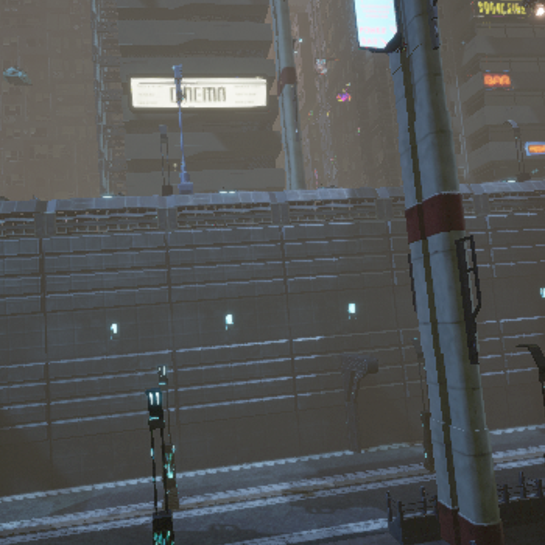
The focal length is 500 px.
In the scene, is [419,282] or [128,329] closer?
[419,282]

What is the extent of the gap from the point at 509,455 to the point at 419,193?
1470 cm

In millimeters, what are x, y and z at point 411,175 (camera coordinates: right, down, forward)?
(4307, -3034, 15578)

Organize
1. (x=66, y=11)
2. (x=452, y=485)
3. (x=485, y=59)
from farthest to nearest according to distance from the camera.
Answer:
(x=66, y=11) > (x=485, y=59) > (x=452, y=485)

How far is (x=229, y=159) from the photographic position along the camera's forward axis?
1561 inches

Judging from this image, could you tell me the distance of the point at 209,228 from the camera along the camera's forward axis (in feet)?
85.6

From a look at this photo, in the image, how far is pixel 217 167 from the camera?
39376 millimetres

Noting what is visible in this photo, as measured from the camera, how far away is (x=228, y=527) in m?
17.4

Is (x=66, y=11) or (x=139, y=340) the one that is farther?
(x=66, y=11)

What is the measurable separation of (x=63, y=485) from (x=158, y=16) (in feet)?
113

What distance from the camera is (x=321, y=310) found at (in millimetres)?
26575

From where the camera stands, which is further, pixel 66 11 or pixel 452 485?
pixel 66 11

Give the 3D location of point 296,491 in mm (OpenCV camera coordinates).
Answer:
(955, 8927, 20421)

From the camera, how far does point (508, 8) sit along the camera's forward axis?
41887 millimetres

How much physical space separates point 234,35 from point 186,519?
3495cm

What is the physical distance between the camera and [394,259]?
27.5m

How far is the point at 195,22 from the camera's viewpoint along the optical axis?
38.9 meters

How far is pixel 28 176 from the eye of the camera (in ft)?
205

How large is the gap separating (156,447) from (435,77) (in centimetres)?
2011

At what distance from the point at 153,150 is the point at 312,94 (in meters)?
33.2

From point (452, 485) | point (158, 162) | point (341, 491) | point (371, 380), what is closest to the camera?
point (452, 485)

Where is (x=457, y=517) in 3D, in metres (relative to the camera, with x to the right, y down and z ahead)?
(5.31, 7.08, 14.55)

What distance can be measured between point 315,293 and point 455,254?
1300cm
